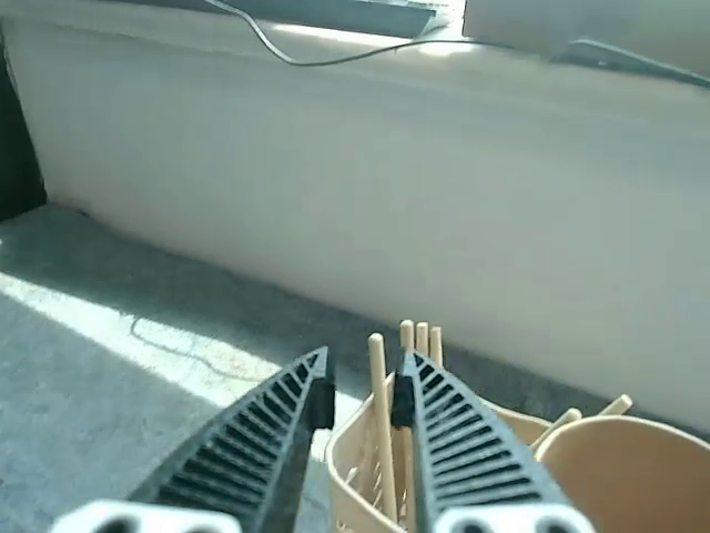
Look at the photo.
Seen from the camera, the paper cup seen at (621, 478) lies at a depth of 0.18 meters.
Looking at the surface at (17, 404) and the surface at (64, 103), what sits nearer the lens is the surface at (17, 404).
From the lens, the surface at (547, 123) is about 0.35 meters away.
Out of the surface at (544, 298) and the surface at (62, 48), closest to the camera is the surface at (544, 298).
